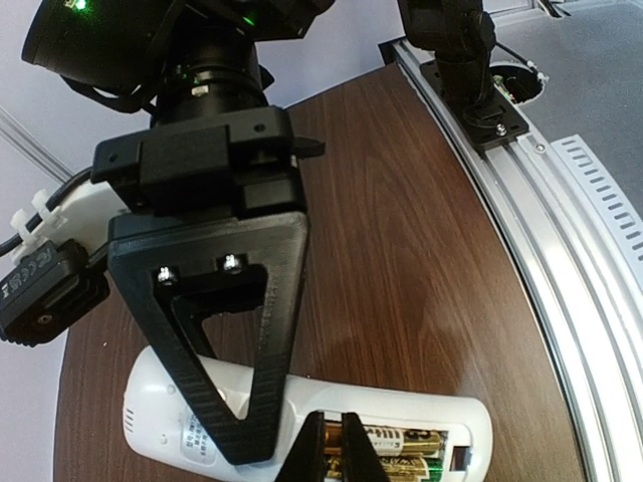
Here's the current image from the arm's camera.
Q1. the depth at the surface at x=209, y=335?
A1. Depth: 351 millimetres.

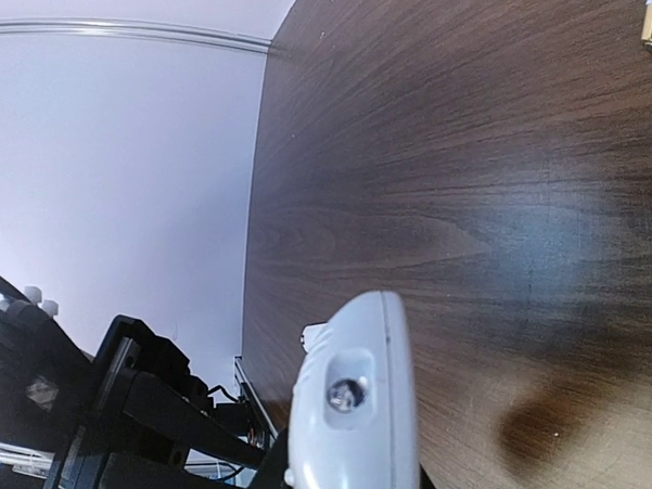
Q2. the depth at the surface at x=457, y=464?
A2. Depth: 163 millimetres.

